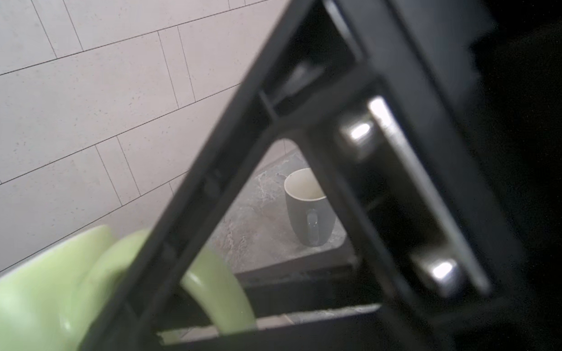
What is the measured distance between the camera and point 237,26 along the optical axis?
0.590m

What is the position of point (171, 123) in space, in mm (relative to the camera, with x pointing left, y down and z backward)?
(212, -93, -560)

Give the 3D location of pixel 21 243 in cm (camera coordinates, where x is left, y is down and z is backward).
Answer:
(41.6, 10.1, -44.2)

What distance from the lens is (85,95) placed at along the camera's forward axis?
17.42 inches

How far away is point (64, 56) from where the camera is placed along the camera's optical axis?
408mm

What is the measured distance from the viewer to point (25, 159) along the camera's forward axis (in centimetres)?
41.3

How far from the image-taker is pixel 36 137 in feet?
1.361

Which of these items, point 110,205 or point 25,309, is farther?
point 110,205

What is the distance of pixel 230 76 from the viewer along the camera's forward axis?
2.023 feet

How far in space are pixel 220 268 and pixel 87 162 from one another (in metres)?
0.511

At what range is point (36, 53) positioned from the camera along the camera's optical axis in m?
0.384

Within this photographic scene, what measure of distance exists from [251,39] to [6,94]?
1.419 feet

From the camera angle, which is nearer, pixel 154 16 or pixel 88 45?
pixel 88 45

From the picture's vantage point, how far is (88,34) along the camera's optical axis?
42.0cm

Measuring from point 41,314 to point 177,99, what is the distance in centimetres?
53.3

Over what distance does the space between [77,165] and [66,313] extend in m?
0.493

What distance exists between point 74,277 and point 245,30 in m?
0.612

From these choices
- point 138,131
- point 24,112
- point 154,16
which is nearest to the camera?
point 24,112

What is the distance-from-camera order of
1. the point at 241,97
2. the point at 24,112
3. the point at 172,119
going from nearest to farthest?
the point at 241,97 < the point at 24,112 < the point at 172,119

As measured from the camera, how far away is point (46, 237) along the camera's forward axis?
1.532ft

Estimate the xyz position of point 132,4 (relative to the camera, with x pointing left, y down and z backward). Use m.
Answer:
(0.235, -0.253, -0.448)

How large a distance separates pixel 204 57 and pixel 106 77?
0.183 m

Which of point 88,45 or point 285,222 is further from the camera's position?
point 285,222
